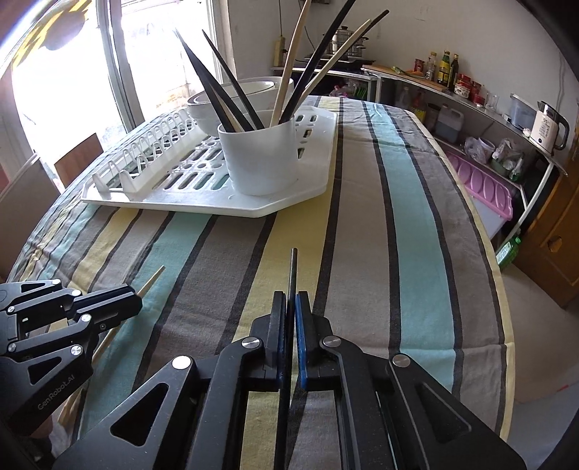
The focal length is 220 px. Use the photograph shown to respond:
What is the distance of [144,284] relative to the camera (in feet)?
0.50

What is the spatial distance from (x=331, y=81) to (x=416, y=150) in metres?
1.26

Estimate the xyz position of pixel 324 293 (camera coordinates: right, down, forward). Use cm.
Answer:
(2.4, 3.4, 14.5)

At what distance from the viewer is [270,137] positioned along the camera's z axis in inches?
6.15

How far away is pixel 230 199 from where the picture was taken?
193 millimetres

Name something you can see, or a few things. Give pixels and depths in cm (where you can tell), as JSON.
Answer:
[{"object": "kettle", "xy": [548, 126]}, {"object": "black chopstick", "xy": [293, 271], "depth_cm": 13.4}]

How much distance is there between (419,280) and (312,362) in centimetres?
12.0

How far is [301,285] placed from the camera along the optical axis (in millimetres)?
150

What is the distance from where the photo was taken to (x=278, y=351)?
0.07m

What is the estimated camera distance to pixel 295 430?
0.09 meters

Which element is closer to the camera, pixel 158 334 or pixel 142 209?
pixel 158 334

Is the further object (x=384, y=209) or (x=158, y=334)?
(x=384, y=209)

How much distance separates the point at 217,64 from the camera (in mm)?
1013

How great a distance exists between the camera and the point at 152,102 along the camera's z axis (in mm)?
2271

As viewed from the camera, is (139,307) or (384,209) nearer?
(139,307)

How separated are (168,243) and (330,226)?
0.470 ft

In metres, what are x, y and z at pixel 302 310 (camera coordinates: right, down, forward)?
(0.007, 0.030, 0.095)

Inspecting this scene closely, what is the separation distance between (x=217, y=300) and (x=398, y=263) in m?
0.14
